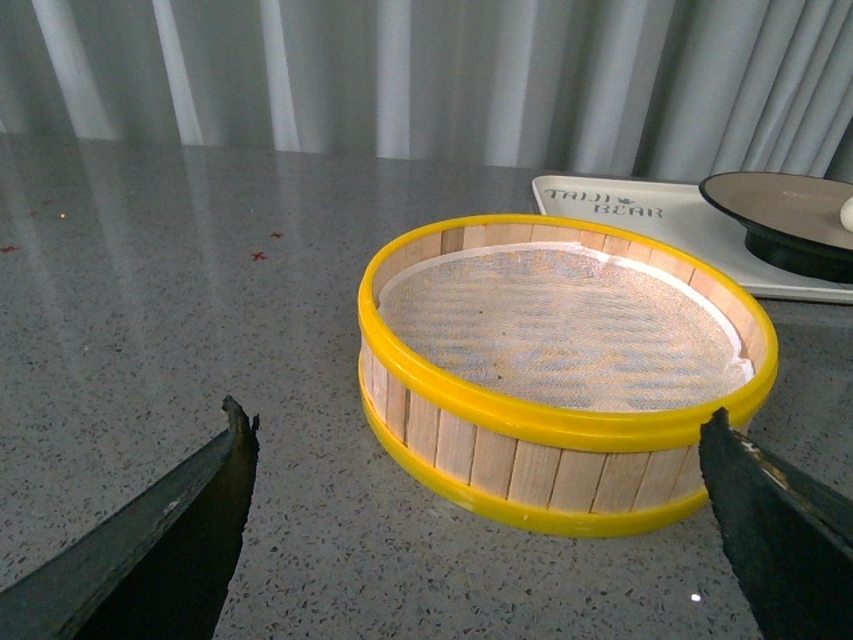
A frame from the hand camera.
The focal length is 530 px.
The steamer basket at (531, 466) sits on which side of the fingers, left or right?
right
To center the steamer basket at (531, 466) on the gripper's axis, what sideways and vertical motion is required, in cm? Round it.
3 cm right, then 9 cm down
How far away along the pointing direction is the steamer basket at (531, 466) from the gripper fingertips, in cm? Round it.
8 cm
